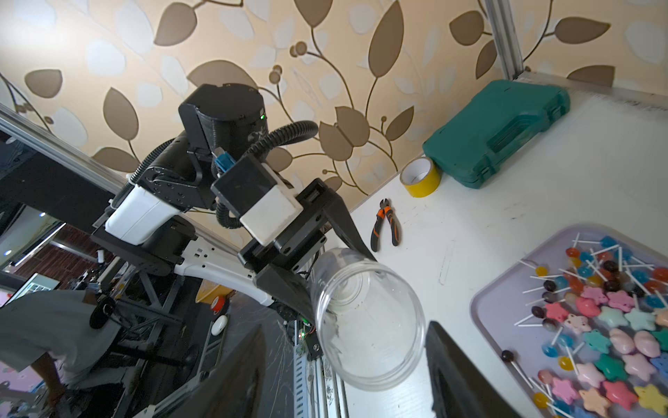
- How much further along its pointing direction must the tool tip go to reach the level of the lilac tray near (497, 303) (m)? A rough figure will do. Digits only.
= 0.20
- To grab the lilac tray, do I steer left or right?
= right
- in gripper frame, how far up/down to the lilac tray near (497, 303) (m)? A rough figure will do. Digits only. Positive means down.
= 0.20
